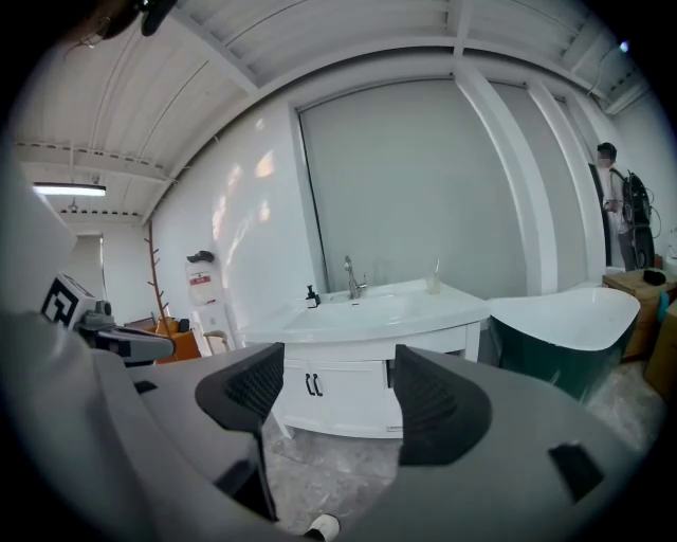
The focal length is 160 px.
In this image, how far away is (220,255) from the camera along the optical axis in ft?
4.446

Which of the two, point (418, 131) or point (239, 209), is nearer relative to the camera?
point (418, 131)

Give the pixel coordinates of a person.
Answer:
(614, 202)

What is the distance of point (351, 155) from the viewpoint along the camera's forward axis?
1.080m

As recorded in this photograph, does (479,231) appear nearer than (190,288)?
Yes

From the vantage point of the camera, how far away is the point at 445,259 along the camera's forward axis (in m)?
0.940

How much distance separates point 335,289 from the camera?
117.8 centimetres

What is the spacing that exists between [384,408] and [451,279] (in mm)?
857

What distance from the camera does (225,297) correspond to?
4.508 ft

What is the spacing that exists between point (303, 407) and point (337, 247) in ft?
3.278

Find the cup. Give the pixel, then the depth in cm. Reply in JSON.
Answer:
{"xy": [433, 285], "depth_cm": 72.4}

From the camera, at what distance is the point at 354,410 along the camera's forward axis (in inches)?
21.40

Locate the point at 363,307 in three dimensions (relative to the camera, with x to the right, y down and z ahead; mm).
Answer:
(133, 215, 856)

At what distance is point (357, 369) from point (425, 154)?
1376mm

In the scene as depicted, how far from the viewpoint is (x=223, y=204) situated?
4.292 ft

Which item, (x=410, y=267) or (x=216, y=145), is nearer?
(x=410, y=267)

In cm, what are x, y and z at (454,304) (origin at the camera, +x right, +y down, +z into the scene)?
(43.5, 13.6, 52.0)

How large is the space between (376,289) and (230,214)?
1430mm

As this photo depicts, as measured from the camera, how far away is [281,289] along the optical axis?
114.0cm
